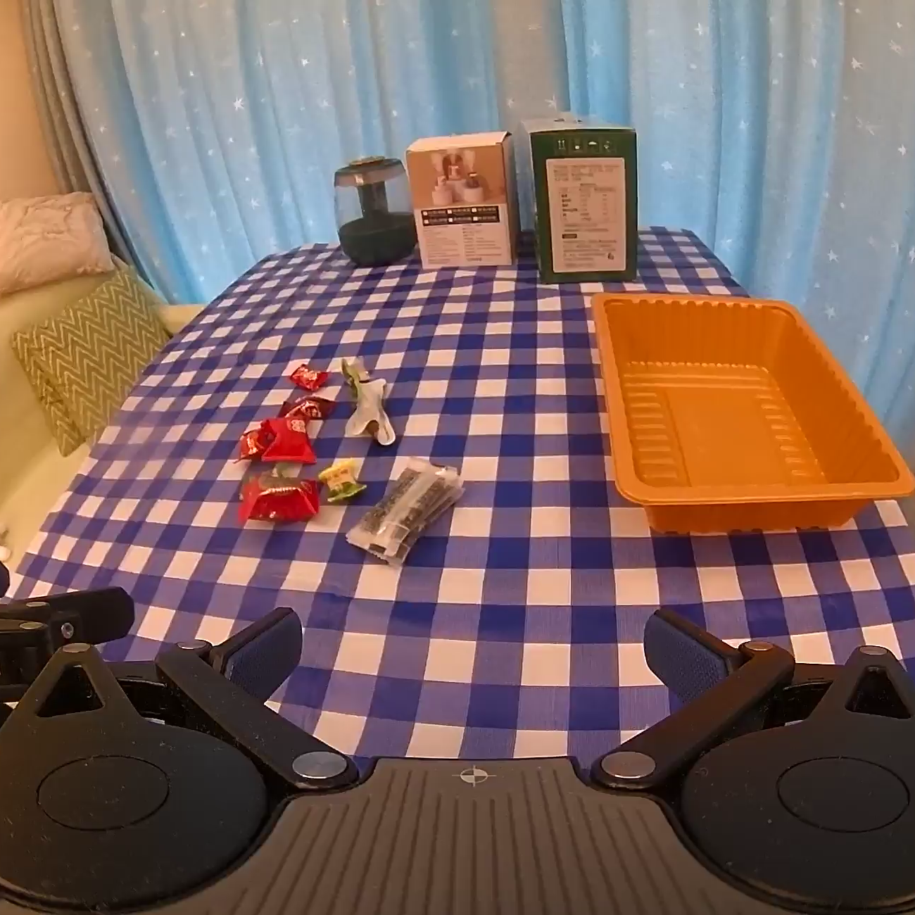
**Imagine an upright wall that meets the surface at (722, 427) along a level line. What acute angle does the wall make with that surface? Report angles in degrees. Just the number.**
89

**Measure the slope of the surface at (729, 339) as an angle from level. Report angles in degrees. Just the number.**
74

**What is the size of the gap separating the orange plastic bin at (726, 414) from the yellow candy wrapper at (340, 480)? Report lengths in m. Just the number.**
0.185

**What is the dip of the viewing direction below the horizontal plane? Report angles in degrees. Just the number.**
42

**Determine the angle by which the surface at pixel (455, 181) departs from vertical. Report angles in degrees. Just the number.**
3

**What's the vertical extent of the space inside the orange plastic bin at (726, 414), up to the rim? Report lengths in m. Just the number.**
0.065

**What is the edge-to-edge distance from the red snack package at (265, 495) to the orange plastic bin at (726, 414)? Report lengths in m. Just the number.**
0.213

